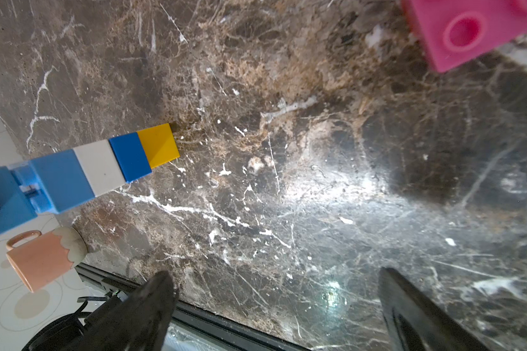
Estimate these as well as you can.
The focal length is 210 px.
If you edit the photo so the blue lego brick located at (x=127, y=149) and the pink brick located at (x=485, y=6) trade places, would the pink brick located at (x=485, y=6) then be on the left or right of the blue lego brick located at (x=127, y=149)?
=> Left
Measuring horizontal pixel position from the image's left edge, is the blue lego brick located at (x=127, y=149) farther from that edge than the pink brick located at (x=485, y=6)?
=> No
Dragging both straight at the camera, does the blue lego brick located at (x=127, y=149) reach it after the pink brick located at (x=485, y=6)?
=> Yes
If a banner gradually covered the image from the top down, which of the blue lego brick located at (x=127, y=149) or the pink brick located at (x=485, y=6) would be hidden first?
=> The pink brick
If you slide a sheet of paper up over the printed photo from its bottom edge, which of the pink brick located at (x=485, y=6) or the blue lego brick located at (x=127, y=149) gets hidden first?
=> The blue lego brick
